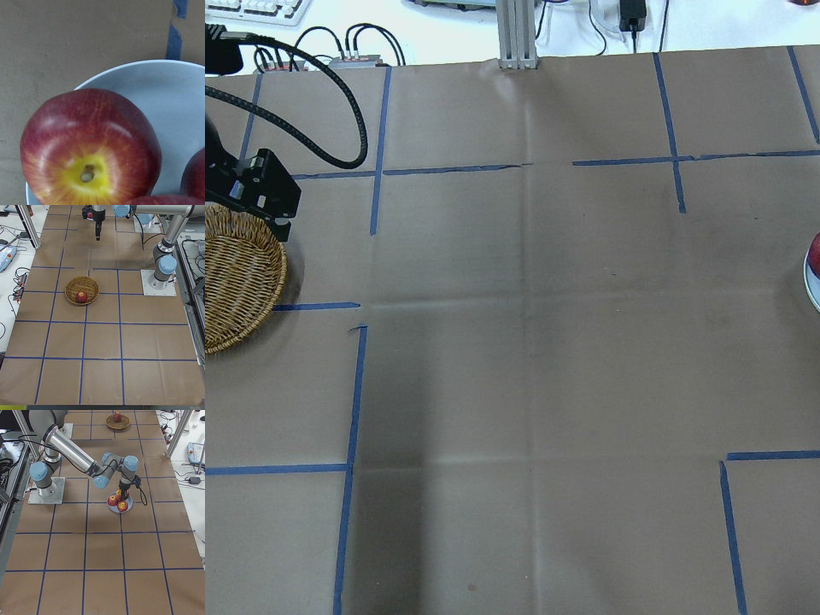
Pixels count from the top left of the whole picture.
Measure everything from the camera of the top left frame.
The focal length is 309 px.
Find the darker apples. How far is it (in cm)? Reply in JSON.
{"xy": [90, 156], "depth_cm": 15.3}
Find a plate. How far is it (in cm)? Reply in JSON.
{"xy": [202, 107], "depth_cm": 21.3}
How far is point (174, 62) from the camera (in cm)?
19.2
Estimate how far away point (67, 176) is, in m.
0.154
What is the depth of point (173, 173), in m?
0.227
